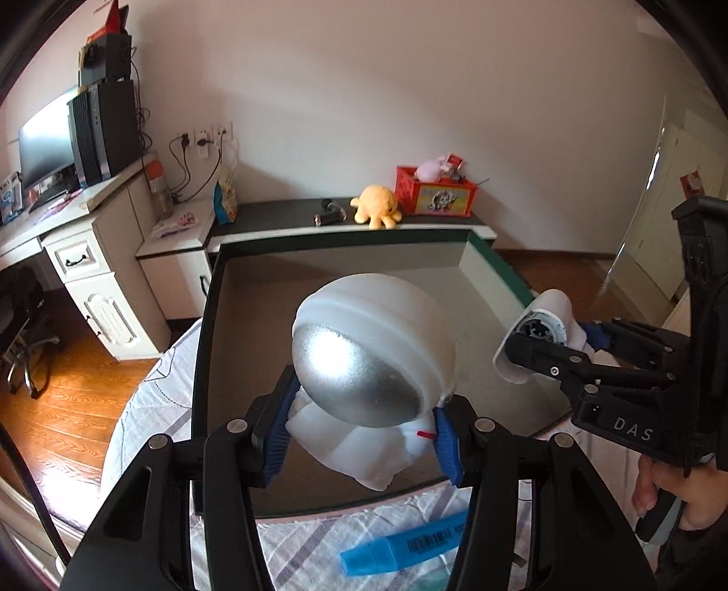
- I'm trying to tell which is farther from the camera, the spot at pixel column 432, row 171 or the big box near column 205, row 346.
- the spot at pixel column 432, row 171
- If I'm looking through this camera, how far away is the spot at pixel column 223, row 294? Round it. Spell it out.
- twenty-two centimetres
- Please tell me the depth of the spot at pixel column 338, row 140 as seen from the camera. Round it. Spell it out.
- one hundred five centimetres
- how much further back is the spot at pixel column 481, row 127 compared to the spot at pixel column 146, row 297
Round it. Spell it out.
- twenty-four centimetres
- What's the 3D distance the big box near column 205, row 346 to the spot at pixel column 432, row 171? Round it. Spell it out.
- one hundred fifteen centimetres
